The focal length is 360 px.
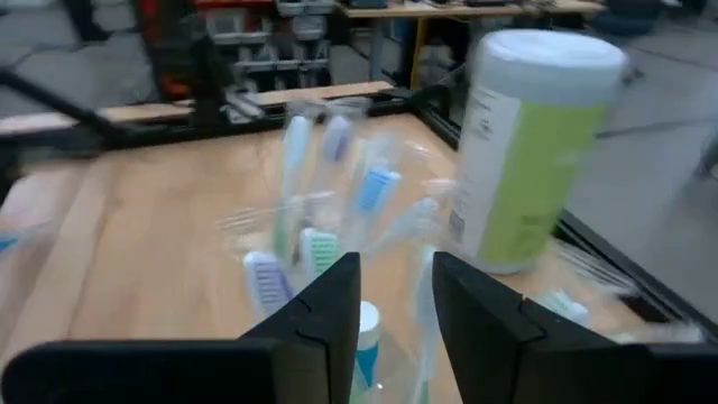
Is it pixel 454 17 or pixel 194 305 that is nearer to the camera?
pixel 194 305

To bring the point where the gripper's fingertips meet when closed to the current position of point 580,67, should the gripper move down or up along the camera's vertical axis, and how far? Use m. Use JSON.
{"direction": "up", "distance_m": 0.112}

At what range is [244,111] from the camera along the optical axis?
0.617m

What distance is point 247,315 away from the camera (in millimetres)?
327

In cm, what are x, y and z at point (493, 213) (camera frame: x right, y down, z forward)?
(12.1, 0.9, 33.0)

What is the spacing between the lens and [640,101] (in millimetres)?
3152

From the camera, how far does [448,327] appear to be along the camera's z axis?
0.092 m

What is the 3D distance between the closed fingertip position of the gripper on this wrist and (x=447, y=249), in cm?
30.5

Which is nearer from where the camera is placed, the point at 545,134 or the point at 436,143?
the point at 545,134

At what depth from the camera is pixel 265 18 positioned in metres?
2.047

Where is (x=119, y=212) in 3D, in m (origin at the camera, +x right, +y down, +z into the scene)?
(-0.296, 0.011, 0.441)

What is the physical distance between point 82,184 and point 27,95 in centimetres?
14.3

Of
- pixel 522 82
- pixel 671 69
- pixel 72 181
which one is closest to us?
pixel 522 82

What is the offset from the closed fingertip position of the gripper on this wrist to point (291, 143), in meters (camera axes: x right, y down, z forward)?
(-0.054, -0.056, 0.116)

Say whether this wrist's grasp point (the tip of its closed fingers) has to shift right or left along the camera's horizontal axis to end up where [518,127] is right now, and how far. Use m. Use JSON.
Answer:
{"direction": "right", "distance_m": 0.111}

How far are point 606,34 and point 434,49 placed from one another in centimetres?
166.7

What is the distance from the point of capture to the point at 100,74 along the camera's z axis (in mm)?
2969

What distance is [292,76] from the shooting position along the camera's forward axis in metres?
2.153

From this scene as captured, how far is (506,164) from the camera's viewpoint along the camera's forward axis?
299mm

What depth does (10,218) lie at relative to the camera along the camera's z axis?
42.7 cm

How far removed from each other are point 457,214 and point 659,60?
5089mm

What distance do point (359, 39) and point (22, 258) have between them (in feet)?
11.833

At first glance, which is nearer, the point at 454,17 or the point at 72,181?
the point at 72,181

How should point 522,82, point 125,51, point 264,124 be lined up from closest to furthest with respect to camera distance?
point 522,82 < point 264,124 < point 125,51

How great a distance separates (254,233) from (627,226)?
2.038 meters

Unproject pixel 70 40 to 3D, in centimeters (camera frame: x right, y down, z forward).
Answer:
(-288.9, -162.1, 356.9)

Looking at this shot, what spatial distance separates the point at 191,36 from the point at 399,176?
350 millimetres
